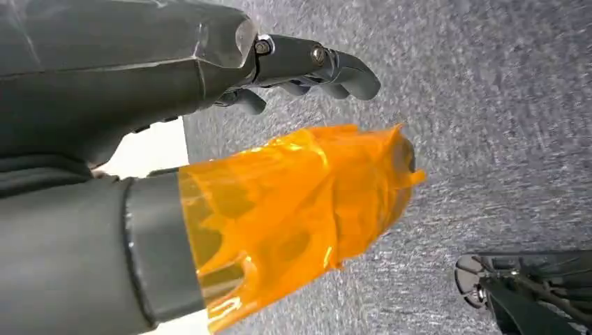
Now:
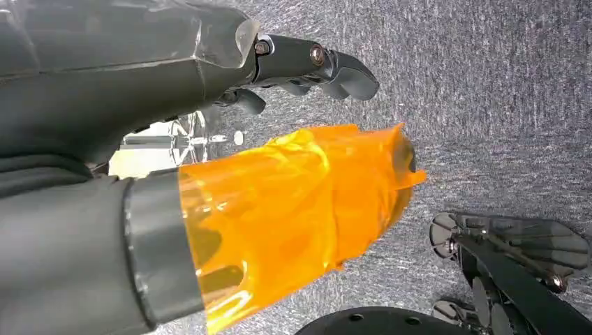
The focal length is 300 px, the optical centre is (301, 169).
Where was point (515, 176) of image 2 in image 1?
[535, 204]
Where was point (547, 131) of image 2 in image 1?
[557, 151]
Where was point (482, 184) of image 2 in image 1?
[501, 218]
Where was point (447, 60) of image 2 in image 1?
[435, 95]
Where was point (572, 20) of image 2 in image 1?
[551, 37]
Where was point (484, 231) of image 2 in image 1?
[514, 272]
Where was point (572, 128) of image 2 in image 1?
[583, 144]
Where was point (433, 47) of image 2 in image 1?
[418, 86]
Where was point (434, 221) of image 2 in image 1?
[457, 266]
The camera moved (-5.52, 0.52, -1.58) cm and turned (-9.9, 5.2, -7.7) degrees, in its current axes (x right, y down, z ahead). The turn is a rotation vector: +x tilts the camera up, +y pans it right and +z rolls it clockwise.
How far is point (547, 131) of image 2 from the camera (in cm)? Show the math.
Match in image 1: (557, 151)
Lens distortion: small
With the camera's turn undone = (557, 151) rotated by (9.9, -5.2, 7.7) degrees = (520, 132)
Parallax in x = 520 − 547 = -27 px
Pixels from centre = 520 − 301 = 219 px
Depth = (focal length × move right − pixels from centre × move ahead) / parallax = (300 × (-5.52) − 219 × (-1.58)) / (-27) = (-1656 − (-346.02)) / (-27) = -1309.98 / (-27) = 48.5 cm
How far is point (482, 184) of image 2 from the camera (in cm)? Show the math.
Match in image 1: (501, 218)
Lens distortion: small
With the camera's turn undone = (501, 218) rotated by (9.9, -5.2, 7.7) degrees = (456, 187)
Parallax in x = 456 − 482 = -26 px
Pixels from centre = 456 − 301 = 155 px
Depth = (focal length × move right − pixels from centre × move ahead) / parallax = (300 × (-5.52) − 155 × (-1.58)) / (-26) = (-1656 − (-244.9)) / (-26) = -1411.1 / (-26) = 54.3 cm
